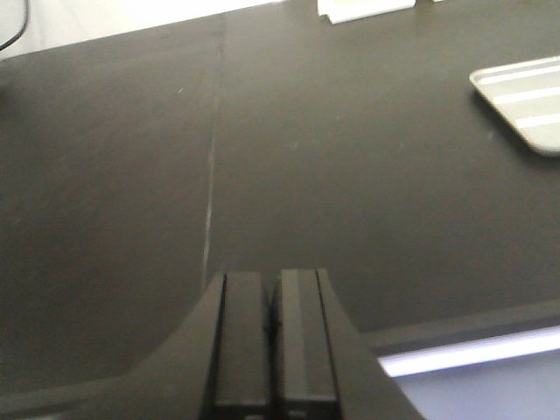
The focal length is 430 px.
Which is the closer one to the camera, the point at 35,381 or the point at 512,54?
the point at 35,381

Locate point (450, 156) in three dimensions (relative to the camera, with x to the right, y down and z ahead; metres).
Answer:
(0.148, -0.030, 0.360)

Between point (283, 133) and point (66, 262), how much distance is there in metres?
0.231

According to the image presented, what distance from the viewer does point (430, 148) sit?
374 mm

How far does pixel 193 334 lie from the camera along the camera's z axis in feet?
0.289

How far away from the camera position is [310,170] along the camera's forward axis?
0.381 meters

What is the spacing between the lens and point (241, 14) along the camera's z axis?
819 millimetres

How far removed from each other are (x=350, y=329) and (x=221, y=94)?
0.487 metres

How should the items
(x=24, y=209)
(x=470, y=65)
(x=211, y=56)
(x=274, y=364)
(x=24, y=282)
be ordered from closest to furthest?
(x=274, y=364) → (x=24, y=282) → (x=24, y=209) → (x=470, y=65) → (x=211, y=56)

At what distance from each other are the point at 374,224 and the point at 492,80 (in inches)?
9.32

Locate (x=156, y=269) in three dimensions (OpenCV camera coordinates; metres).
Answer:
(-0.086, 0.058, 0.318)

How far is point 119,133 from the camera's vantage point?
0.508 meters

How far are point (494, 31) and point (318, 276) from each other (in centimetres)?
55.5

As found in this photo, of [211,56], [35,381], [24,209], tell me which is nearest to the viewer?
[35,381]

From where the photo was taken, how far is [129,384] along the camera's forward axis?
71 millimetres

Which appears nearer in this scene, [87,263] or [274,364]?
[274,364]

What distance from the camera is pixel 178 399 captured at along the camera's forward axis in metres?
0.067

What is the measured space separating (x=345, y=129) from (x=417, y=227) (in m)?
0.152

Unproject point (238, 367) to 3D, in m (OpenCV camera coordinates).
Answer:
(-0.006, 0.033, 0.082)

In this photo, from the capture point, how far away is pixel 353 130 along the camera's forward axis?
41.9 centimetres

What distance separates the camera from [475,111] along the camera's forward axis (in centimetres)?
40.4

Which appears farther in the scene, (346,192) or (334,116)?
(334,116)

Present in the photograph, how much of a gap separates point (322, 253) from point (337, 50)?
0.378 meters
